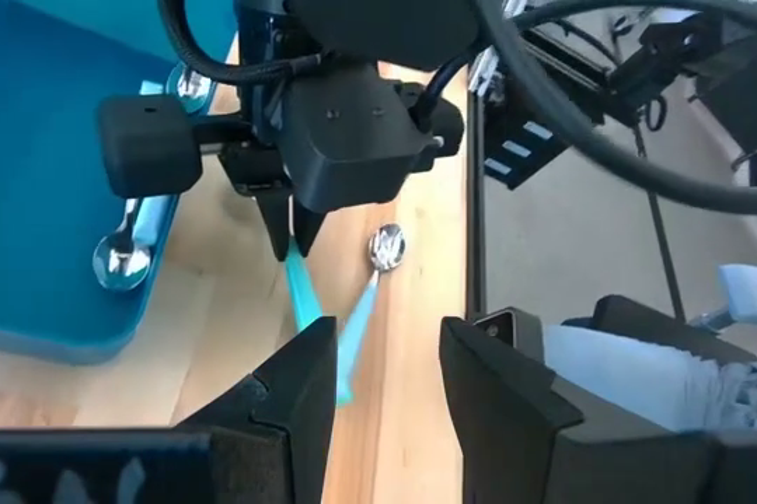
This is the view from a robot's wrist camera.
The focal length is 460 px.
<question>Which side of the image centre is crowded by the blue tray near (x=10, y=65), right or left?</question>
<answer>Left</answer>
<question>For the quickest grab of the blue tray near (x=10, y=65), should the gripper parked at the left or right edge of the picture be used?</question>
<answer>Left</answer>
